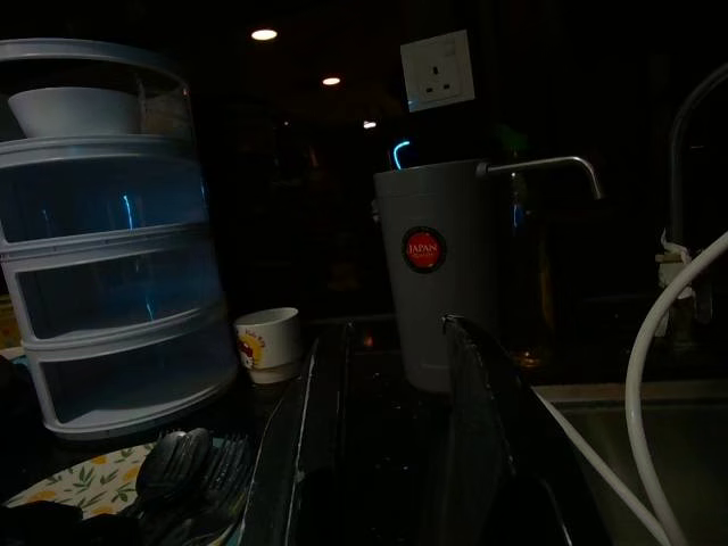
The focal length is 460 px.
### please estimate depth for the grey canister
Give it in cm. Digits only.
44.8

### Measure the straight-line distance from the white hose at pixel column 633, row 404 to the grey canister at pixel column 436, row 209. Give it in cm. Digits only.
24.7

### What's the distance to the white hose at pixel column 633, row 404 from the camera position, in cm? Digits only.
25.3

